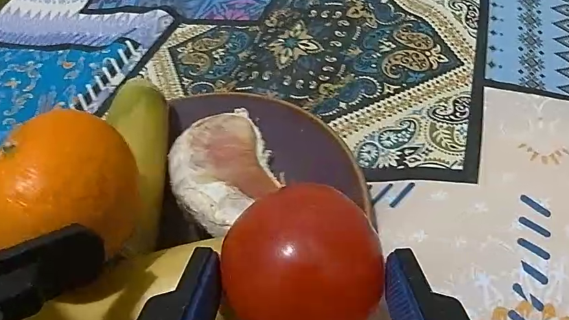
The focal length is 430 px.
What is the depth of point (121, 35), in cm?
31.5
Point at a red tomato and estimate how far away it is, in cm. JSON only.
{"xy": [303, 265], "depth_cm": 10.5}
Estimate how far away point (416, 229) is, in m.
0.162
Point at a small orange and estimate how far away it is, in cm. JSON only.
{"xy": [62, 169], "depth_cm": 11.3}
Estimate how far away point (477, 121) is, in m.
0.192
